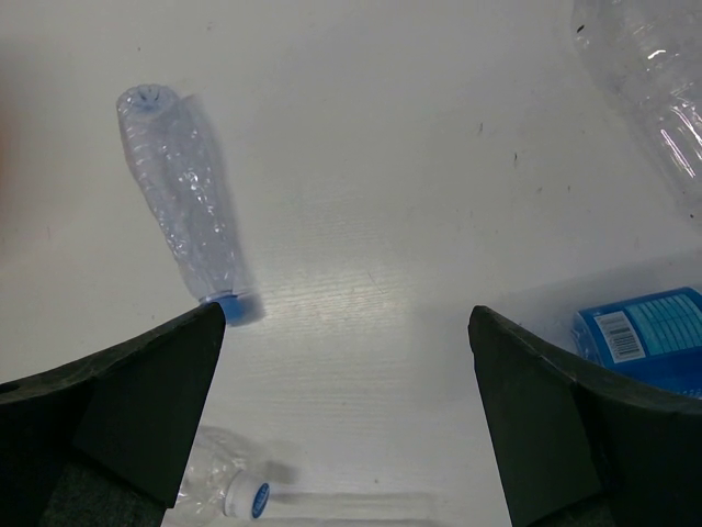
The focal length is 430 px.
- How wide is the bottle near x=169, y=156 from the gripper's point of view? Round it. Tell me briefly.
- Edge to edge, the bottle near x=169, y=156 spans 0.06 m.
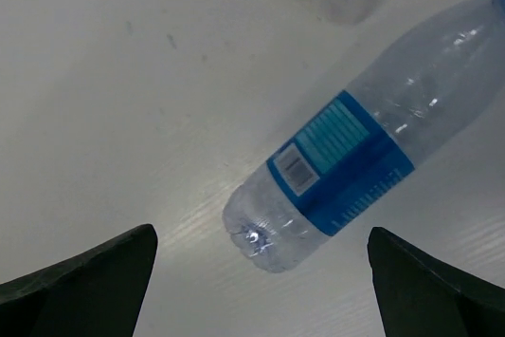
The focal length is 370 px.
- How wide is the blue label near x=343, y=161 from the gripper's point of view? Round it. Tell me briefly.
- Edge to edge, the blue label near x=343, y=161 spans 0.06 m.
